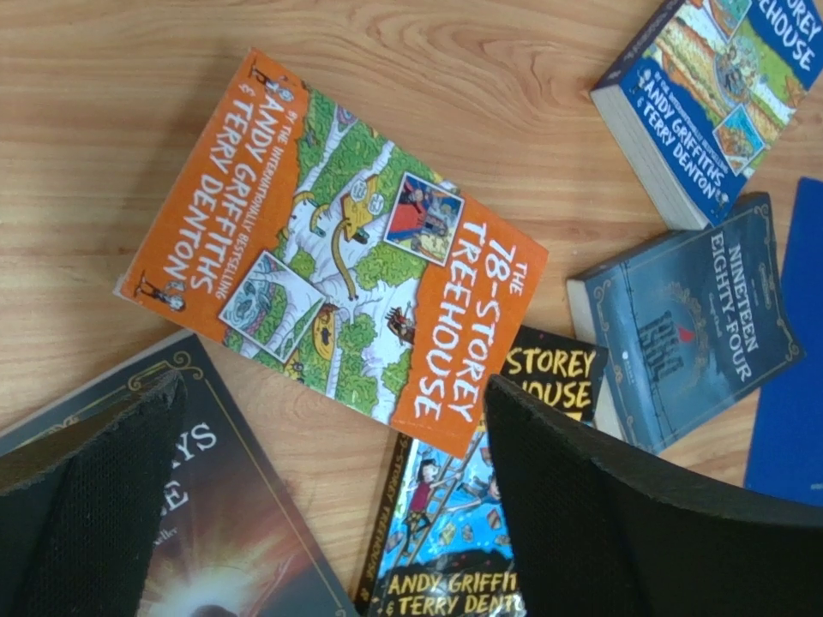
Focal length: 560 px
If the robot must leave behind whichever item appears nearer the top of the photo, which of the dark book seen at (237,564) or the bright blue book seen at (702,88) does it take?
The dark book
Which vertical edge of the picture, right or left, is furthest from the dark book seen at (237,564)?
Right
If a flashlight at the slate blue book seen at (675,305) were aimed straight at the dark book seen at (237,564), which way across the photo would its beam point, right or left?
Left
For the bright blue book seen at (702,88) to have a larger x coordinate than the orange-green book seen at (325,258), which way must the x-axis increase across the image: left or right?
Right
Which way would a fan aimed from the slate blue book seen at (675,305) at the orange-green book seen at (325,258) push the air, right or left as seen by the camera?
Left
